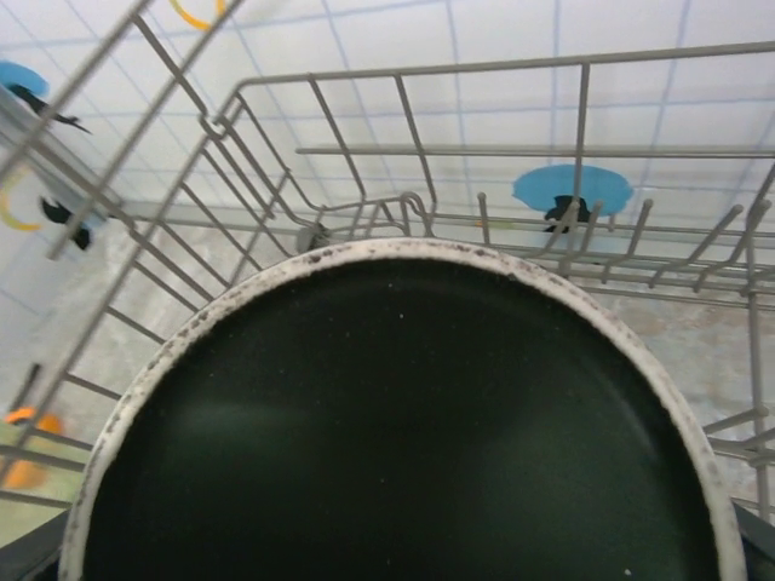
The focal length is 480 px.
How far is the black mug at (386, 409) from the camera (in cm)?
6.2
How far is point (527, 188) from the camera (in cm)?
38.5
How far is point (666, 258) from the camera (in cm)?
34.3
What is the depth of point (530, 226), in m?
0.408
